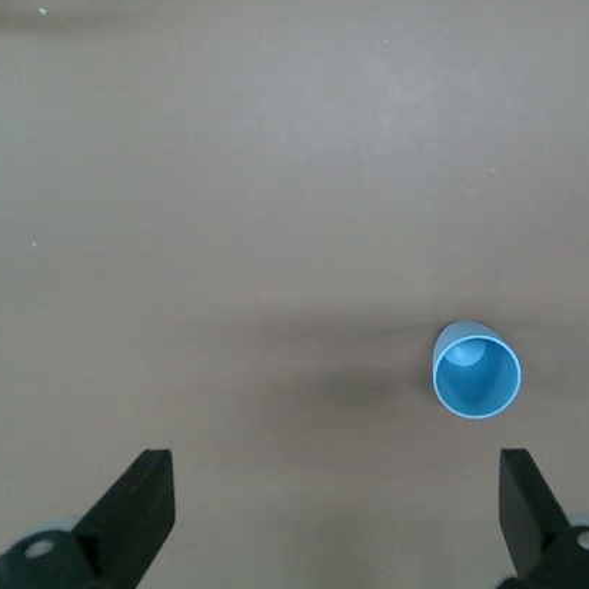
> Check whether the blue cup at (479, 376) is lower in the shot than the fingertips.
No.
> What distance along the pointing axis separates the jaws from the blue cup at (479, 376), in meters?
About 0.399 meters.
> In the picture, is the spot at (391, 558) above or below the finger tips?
Below.
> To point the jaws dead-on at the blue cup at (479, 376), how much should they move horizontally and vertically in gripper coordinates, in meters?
Right by 0.119 meters, down by 0.101 meters.
